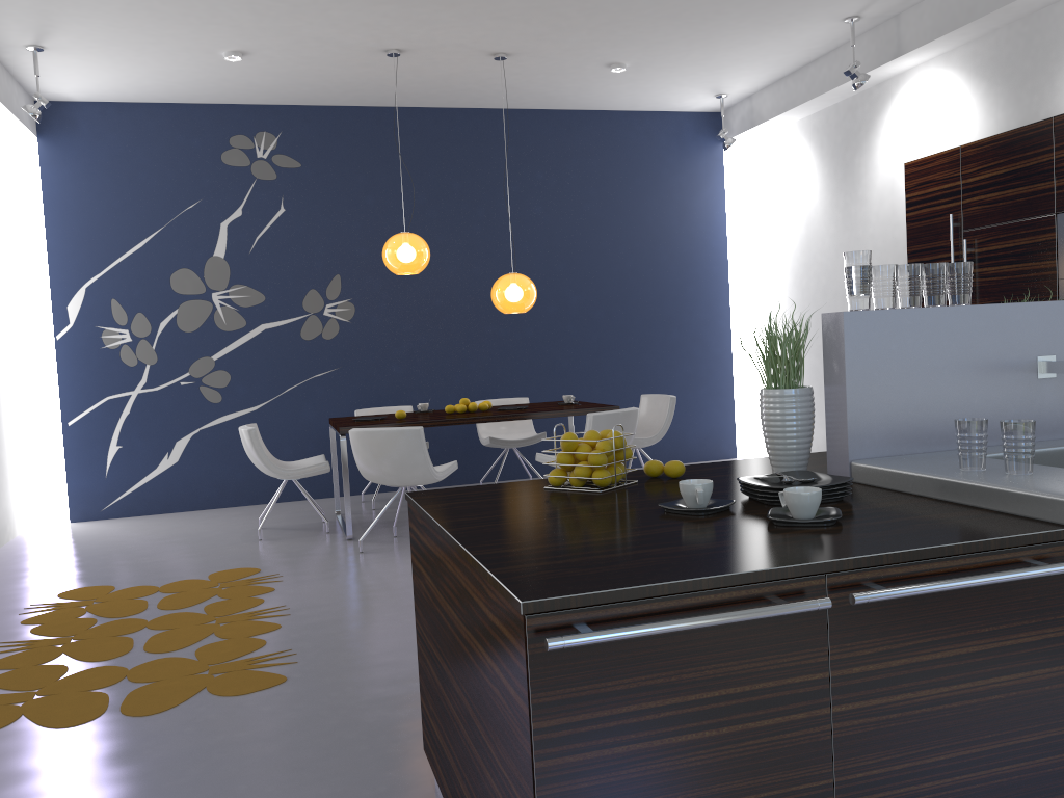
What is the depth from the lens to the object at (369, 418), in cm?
684.9
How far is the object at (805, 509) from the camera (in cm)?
195.2
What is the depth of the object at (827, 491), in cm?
222.8
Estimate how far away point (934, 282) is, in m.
2.50
